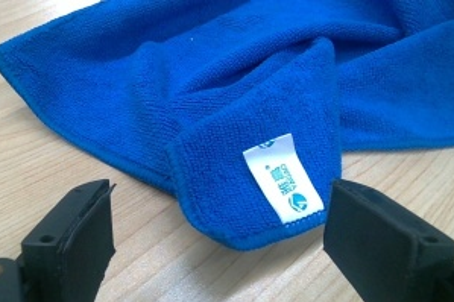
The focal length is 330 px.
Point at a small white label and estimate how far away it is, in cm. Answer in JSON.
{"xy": [274, 163], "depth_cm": 15.2}
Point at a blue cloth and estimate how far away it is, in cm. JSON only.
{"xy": [166, 81], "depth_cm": 20.2}
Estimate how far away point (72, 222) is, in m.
0.074
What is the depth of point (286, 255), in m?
0.143
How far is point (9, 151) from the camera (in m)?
0.179
